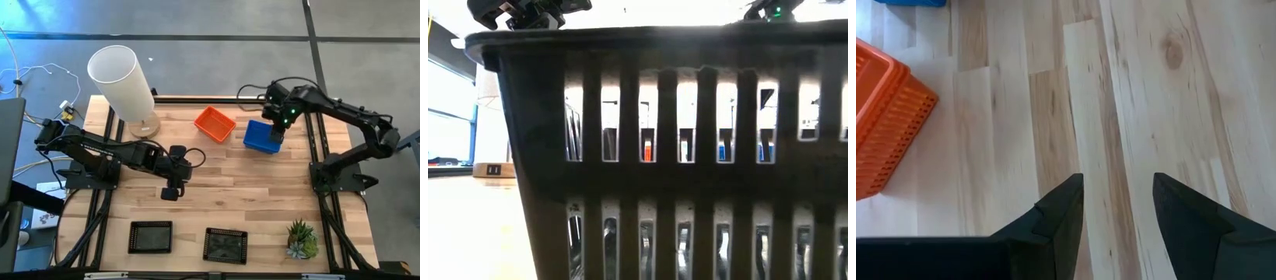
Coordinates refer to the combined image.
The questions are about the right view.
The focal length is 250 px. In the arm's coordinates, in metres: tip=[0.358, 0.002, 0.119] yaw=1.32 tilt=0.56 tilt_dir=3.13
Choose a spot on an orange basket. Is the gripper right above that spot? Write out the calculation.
Orange basket: pixel (880, 123)
Spot straight below the gripper: (1131, 189)
Gap right in the picture ≈ -0.227 m
Gap up in the picture ≈ 0.061 m
Picture right, in the arm's axes = (cos(yaw), sin(yaw)) = (cos(1.32), sin(1.32)) = (0.248, 0.969)
Picture up, in the arm's axes = (-sin(yaw), cos(yaw)) = (-0.969, 0.248)
Move = gap right × picture right + gap up × picture up = -0.227 × (0.248, 0.969) + 0.061 × (-0.969, 0.248) = (-0.115, -0.205) m
New position = tip + move = (0.358, 0.002) + (-0.115, -0.205) = (0.243, -0.203) m
Distance to move = √((-0.115)² + (-0.205)²) = 0.235 m
Lined up (within 0.02 m)? 0.235 ≥ 0.02, so no
